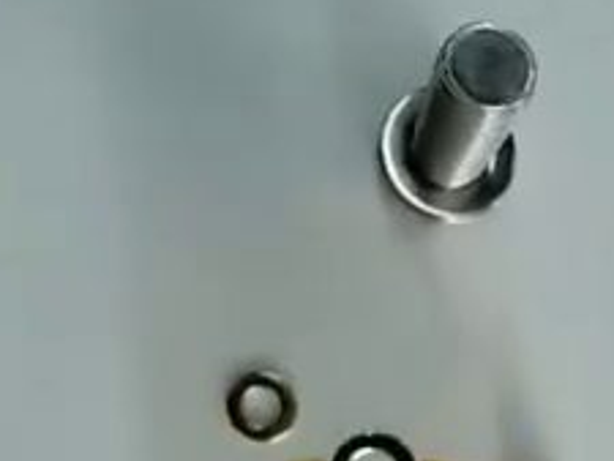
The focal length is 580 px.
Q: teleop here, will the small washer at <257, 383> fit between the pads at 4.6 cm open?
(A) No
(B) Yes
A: B
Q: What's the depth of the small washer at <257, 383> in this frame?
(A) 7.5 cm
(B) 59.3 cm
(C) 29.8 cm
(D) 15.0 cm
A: D
